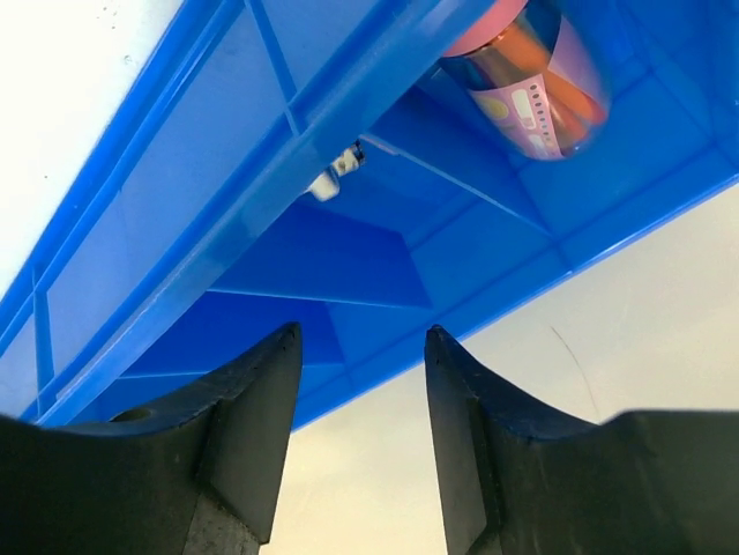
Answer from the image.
In the photo, the bin at pixel (290,266) is found to the left of the gripper.
The approach depth from the fingertips to the bin at pixel (290,266) is about 5 cm.
The lateral offset of the fat pink marker at pixel (531,81) from the gripper fingertips is 6 cm to the right.
Horizontally, the tiny beige eraser at pixel (327,185) is offset from the gripper to the left.
In the gripper's forward direction, the gap from the tips to the tiny beige eraser at pixel (327,185) measures 7 cm.
The forward distance from the fingertips along the gripper's pointing direction to the fat pink marker at pixel (531,81) is 7 cm.
